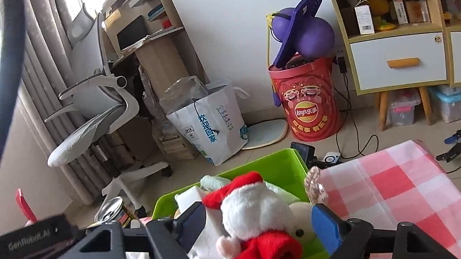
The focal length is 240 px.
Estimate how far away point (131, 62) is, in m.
1.04
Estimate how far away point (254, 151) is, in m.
1.14
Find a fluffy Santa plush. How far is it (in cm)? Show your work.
Position in the image: (256, 219)
Edge pixels: (229, 234), (293, 214)
Size in the image = sqrt((293 - 229)^2 + (234 - 214)^2) = 67 px
Physical size: about 6.2 cm
Distance = focal length * physical size / size in the image = 240 * 6.2 / 67 = 22.2 cm
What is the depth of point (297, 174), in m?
0.37
